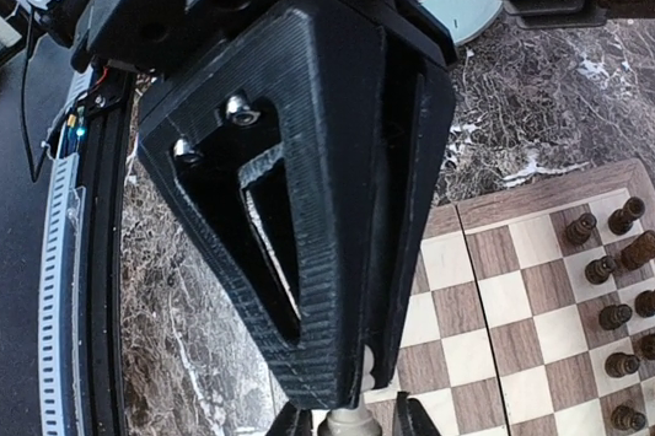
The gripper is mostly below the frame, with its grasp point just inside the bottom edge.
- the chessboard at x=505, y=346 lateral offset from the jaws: Right: 9.2 cm.
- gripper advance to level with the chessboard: 11.0 cm.
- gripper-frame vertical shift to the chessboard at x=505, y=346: Down: 9.0 cm.
